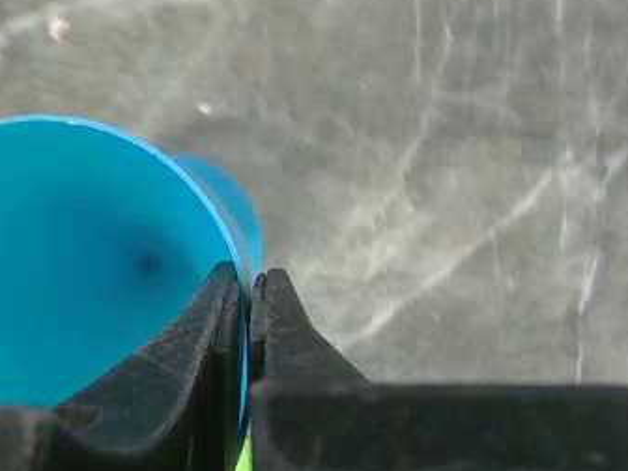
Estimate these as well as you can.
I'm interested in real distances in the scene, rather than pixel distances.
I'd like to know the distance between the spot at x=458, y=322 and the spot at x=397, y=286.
~1.4 in.

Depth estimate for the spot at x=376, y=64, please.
~13.7 in.

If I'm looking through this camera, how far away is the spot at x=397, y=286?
~14.1 in.

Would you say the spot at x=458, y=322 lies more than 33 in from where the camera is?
No.

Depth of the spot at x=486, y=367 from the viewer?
~14.5 in.

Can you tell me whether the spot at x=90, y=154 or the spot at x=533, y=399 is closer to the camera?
The spot at x=533, y=399.

